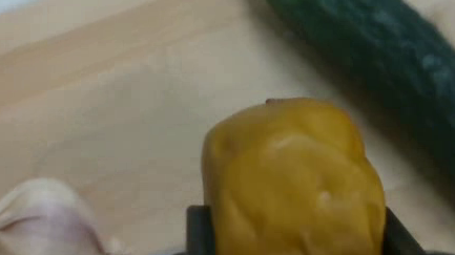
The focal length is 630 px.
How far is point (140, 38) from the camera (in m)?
0.304
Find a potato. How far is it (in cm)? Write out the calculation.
Pixel: (296, 212)
Edges: (212, 220), (385, 216)
Span in pixels = √((385 − 212)² + (220 − 216)²) = 173 px
True span ≈ 4.1 cm
Distance = focal length × true span / span in pixels = 630 × 4.1 / 173 = 14.9 cm
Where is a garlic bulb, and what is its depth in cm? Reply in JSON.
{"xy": [46, 232], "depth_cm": 25.0}
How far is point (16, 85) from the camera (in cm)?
30.3
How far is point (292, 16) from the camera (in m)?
0.279
